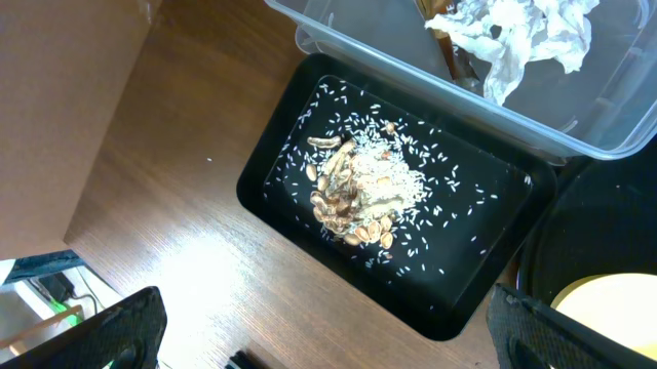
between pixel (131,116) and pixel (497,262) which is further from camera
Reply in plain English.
Of pixel (131,116) and pixel (497,262), the camera is farther from pixel (131,116).

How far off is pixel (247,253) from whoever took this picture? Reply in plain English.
The range from the camera to pixel (247,253) is 41.7 cm.

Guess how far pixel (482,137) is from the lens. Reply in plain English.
Pixel (482,137) is at a depth of 31.9 cm.

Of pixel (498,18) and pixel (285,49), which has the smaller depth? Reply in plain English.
Checking pixel (498,18) against pixel (285,49), the one with less depth is pixel (498,18).

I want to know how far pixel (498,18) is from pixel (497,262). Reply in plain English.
Going straight from pixel (498,18) to pixel (497,262) covers 22.0 cm.

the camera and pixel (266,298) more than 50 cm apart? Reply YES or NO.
NO

